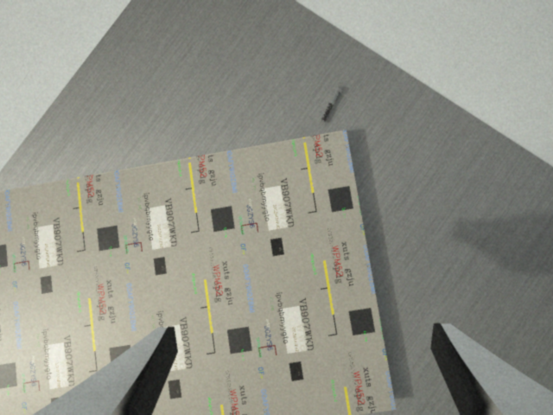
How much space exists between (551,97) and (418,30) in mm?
85

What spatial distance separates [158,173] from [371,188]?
0.121 metres

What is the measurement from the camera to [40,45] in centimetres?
26.7

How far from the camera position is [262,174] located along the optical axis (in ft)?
0.746

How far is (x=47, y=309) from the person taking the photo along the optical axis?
0.236 metres

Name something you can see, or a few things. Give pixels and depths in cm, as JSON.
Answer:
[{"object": "book", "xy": [195, 268], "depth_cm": 22.7}, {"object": "bolt", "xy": [331, 103], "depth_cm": 23.4}]

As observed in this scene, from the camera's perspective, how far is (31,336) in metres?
0.235

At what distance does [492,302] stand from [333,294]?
0.087 metres

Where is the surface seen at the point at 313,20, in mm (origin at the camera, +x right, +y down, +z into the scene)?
(22, -113, 245)

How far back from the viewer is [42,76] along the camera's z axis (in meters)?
0.265

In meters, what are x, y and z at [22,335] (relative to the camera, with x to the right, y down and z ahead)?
(-0.141, 0.071, 0.236)

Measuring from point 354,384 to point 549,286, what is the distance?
0.386 feet

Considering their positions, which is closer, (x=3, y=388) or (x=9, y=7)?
(x=3, y=388)

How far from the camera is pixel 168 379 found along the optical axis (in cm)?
22.3

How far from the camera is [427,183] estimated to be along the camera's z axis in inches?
8.89

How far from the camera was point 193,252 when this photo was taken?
22.8 cm
